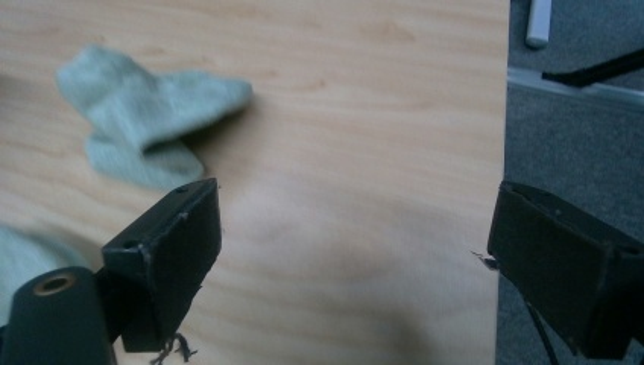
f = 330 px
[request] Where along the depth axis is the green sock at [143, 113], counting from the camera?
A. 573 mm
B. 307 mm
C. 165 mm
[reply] C
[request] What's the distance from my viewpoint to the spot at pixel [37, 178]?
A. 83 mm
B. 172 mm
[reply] B
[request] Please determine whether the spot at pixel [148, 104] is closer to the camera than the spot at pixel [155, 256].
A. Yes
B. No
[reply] B
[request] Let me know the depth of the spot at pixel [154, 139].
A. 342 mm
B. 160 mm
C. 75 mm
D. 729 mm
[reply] B
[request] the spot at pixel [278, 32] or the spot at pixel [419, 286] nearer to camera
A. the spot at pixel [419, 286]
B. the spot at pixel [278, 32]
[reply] A
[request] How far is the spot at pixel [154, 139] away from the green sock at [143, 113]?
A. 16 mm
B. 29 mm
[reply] A
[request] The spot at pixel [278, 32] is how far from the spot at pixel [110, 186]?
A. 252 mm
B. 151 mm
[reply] B
